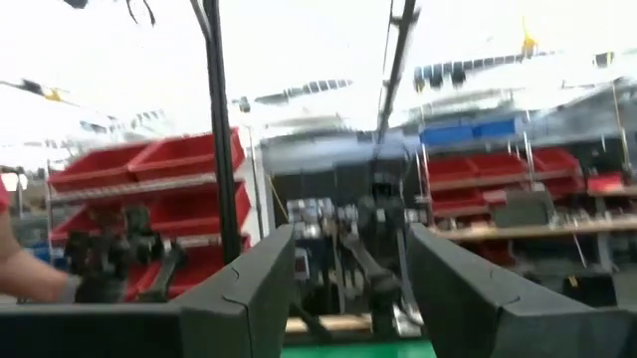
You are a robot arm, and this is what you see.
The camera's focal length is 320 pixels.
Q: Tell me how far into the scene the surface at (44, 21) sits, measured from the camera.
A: roughly 110.7 inches
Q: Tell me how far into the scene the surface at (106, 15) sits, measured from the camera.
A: roughly 111.2 inches
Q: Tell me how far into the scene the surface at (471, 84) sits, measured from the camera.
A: roughly 169.0 inches
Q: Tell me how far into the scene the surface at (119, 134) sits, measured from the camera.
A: roughly 158.2 inches
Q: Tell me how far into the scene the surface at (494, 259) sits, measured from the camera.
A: roughly 128.9 inches
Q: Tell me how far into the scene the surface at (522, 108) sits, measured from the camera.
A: roughly 163.8 inches
